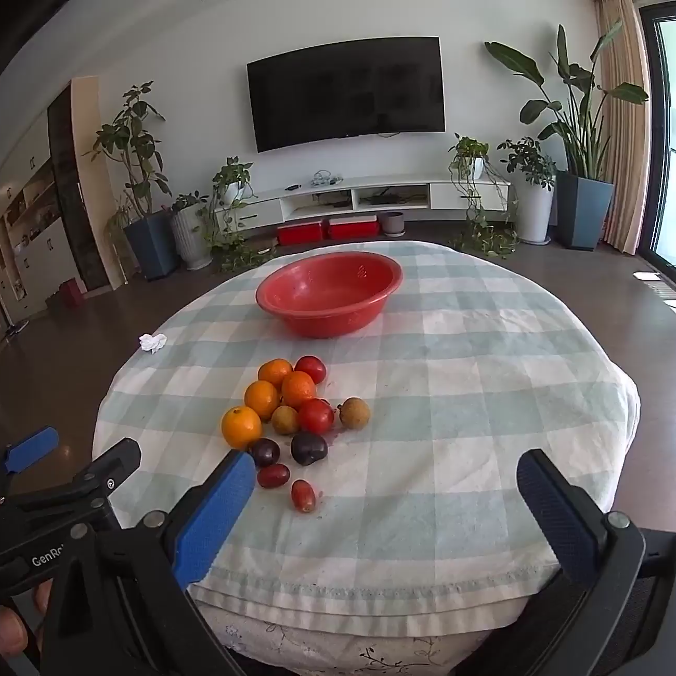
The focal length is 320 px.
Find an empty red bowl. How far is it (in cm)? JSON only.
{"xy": [329, 291], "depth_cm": 48.6}
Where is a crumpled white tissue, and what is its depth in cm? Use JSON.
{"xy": [153, 342], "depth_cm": 39.9}
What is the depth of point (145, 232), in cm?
182.8
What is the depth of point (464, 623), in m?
0.139
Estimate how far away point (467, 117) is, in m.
1.695
